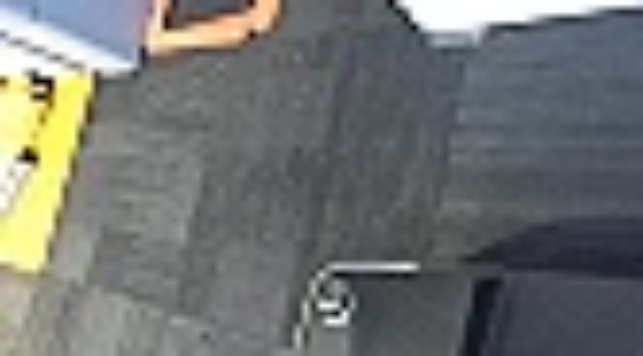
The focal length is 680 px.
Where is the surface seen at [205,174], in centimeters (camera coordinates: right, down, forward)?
(-26.7, -0.8, 153.2)

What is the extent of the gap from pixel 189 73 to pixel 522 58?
0.86 metres

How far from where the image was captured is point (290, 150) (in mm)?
1383

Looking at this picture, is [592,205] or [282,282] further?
[282,282]

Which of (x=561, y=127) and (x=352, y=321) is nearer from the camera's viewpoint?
(x=352, y=321)

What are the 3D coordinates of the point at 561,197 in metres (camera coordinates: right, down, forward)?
(0.344, 0.029, 1.010)

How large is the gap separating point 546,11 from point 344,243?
505 millimetres

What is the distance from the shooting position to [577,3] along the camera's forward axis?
1054 mm

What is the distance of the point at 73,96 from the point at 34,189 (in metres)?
0.30

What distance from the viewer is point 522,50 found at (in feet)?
3.66

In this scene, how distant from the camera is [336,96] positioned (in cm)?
134.5

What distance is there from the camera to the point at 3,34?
5.427 feet

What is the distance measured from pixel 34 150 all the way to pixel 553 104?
154.9cm

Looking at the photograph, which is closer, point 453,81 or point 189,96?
point 453,81

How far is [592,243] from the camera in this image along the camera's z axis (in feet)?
3.16

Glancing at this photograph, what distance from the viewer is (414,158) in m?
1.19

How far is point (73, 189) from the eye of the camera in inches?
74.54

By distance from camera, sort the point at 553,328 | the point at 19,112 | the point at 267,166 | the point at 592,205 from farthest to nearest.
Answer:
1. the point at 19,112
2. the point at 267,166
3. the point at 592,205
4. the point at 553,328

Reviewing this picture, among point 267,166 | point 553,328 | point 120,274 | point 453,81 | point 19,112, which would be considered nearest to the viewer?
point 553,328

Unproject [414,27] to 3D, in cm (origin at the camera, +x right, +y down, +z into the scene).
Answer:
(16.7, -27.5, 126.8)

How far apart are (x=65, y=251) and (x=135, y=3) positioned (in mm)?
708

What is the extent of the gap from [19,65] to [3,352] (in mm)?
835

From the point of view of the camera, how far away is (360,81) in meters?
1.31
